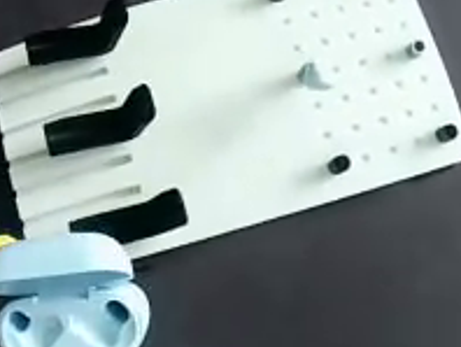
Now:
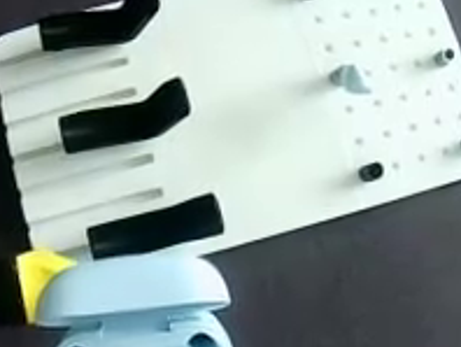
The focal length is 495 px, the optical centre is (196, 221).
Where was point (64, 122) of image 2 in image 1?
[48, 128]
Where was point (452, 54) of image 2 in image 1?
[423, 46]
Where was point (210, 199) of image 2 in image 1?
[174, 193]
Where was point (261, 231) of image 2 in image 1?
[232, 224]
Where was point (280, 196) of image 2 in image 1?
[249, 190]
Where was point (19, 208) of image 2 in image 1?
[15, 207]
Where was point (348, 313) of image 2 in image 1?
[321, 301]
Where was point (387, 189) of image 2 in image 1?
[357, 181]
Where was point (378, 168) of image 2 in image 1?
[345, 161]
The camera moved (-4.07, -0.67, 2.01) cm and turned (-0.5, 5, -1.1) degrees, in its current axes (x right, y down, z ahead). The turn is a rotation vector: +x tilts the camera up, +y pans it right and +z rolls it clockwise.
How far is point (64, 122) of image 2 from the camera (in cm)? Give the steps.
Same point in image 1: (48, 128)
Lens distortion: too large to triangulate
Depth by eye ≈ 24.5 cm
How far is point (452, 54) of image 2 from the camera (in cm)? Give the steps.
Same point in image 1: (423, 46)
Lens distortion: too large to triangulate
Depth by eye ≈ 27.8 cm
